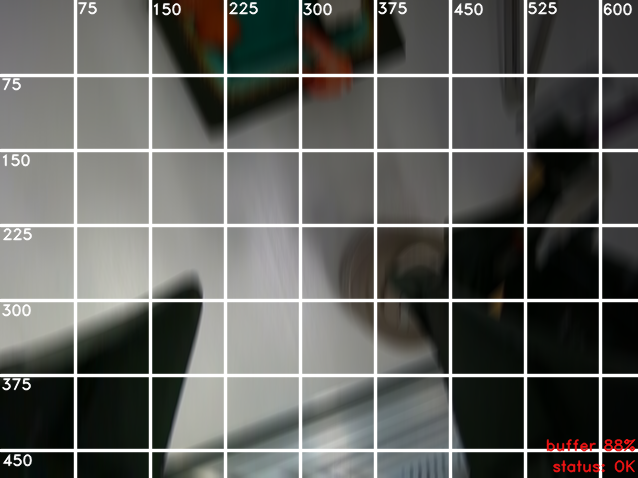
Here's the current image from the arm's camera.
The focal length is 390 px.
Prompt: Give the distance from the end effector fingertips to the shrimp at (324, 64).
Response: 10.5in.

